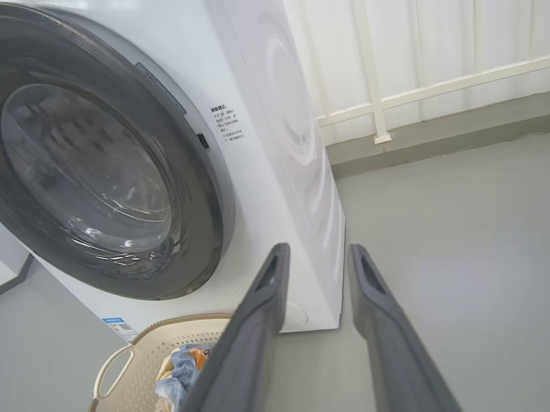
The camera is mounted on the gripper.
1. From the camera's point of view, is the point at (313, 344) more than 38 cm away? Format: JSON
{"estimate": true}
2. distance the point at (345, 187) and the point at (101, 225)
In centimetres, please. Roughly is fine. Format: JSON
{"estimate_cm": 80}
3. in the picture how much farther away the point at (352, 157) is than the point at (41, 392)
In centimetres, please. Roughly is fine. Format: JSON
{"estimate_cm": 36}
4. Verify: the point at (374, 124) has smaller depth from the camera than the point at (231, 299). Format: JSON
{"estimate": false}
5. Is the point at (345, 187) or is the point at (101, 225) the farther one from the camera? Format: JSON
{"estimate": "point at (345, 187)"}
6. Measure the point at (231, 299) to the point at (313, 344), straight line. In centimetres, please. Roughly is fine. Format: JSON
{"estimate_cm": 19}
